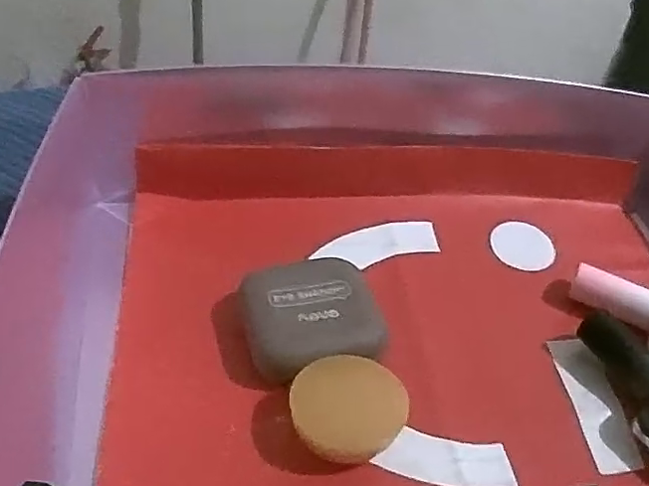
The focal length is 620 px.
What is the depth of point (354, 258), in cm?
26.3
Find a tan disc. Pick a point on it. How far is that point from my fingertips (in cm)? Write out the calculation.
Where the fingertips would meet: at (304, 479), depth ≈ 13.1 cm
Tan disc: at (348, 405), depth ≈ 19.1 cm
Forward = object depth − fingertip depth = 19.1 − 13.1 = 6.0 cm
Right of the fingertips ≈ 1.4 cm
Down from the fingertips ≈ -0.8 cm
Total distance = √(forward² + right² + down²) = √(6.0² + 1.4² + (-0.8)²) = 6.2 cm
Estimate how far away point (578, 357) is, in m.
0.236
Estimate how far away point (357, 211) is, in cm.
28.2
